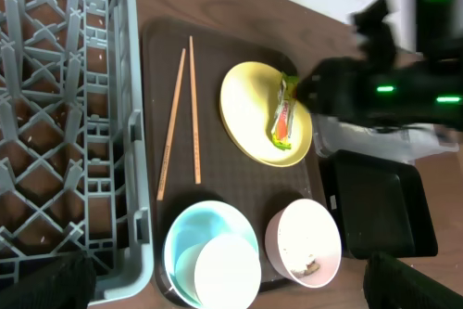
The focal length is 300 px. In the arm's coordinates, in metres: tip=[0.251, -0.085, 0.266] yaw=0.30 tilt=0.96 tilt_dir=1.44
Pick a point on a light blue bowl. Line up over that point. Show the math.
Light blue bowl: at (209, 218)
Going straight down, the gripper lands at: (91, 277)
Offset right in the picture ≈ 0.124 m
Offset up in the picture ≈ 0.072 m
Picture right, in the arm's axes = (cos(yaw), sin(yaw)) = (cos(0.30), sin(0.30)) = (0.955, 0.296)
Picture up, in the arm's axes = (-sin(yaw), cos(yaw)) = (-0.296, 0.955)
Move = offset right · picture right + offset up · picture up = 0.124 · (0.955, 0.296) + 0.072 · (-0.296, 0.955) = (0.097, 0.105) m
Goal = tip + move = (0.251, -0.085) + (0.097, 0.105) = (0.348, 0.020) m
Distance to move = √(0.097² + 0.105²) = 0.143 m
Lined up before the move (within 0.02 m)? 0.143 ≥ 0.02, so no
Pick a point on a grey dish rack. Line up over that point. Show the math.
Grey dish rack: at (39, 189)
Going straight down, the gripper lands at: (91, 277)
Offset right in the picture ≈ -0.065 m
Offset up in the picture ≈ 0.084 m
Picture right, in the arm's axes = (cos(yaw), sin(yaw)) = (cos(0.30), sin(0.30)) = (0.955, 0.296)
Picture up, in the arm's axes = (-sin(yaw), cos(yaw)) = (-0.296, 0.955)
Move = offset right · picture right + offset up · picture up = -0.065 · (0.955, 0.296) + 0.084 · (-0.296, 0.955) = (-0.087, 0.061) m
Goal = tip + move = (0.251, -0.085) + (-0.087, 0.061) = (0.164, -0.024) m
Distance to move = √((-0.087)² + 0.061²) = 0.106 m
Lined up before the move (within 0.02 m)? 0.106 ≥ 0.02, so no
